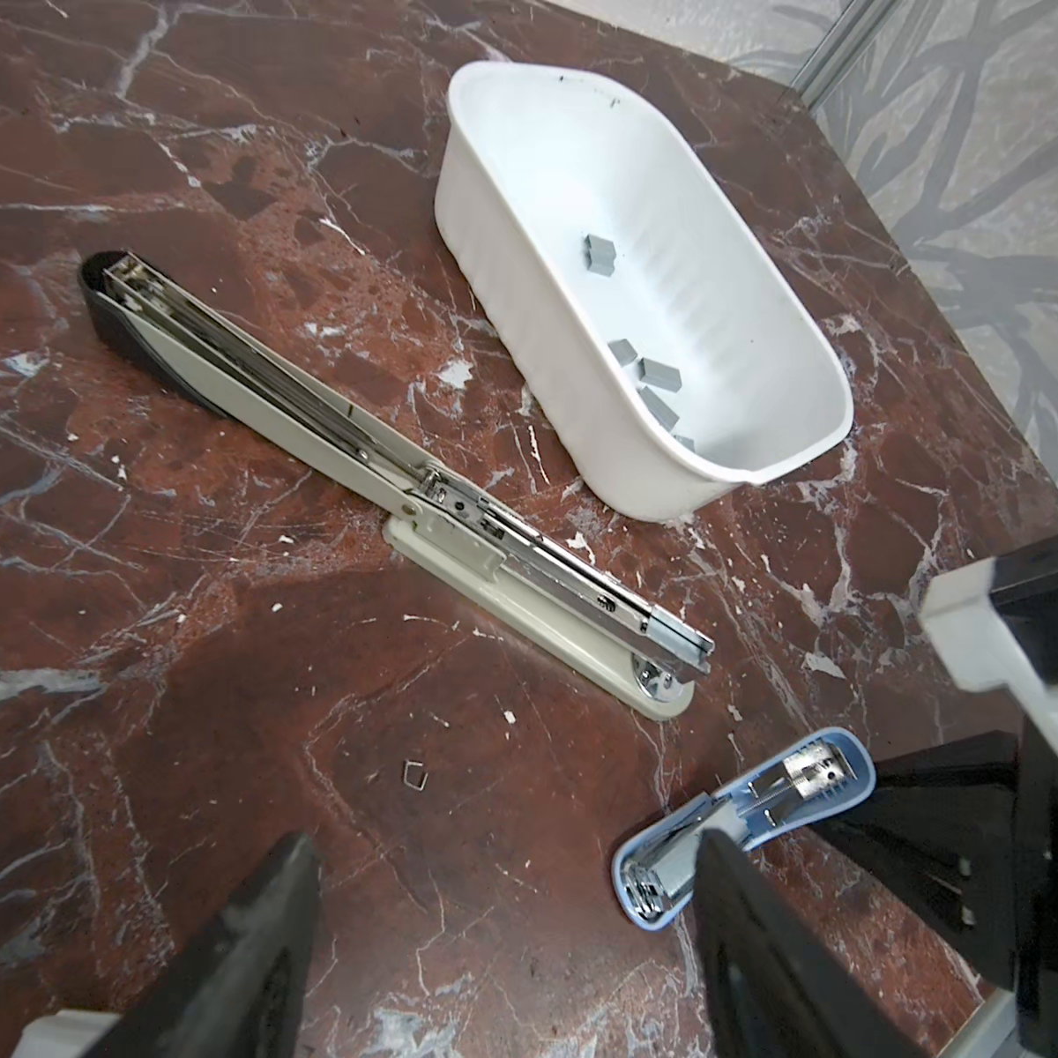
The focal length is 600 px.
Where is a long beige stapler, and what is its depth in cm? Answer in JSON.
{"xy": [376, 477], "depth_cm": 22.6}
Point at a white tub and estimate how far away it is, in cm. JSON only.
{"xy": [532, 302], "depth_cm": 28.0}
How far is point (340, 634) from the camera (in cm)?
22.4
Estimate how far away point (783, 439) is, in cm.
33.0
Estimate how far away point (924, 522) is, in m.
0.423
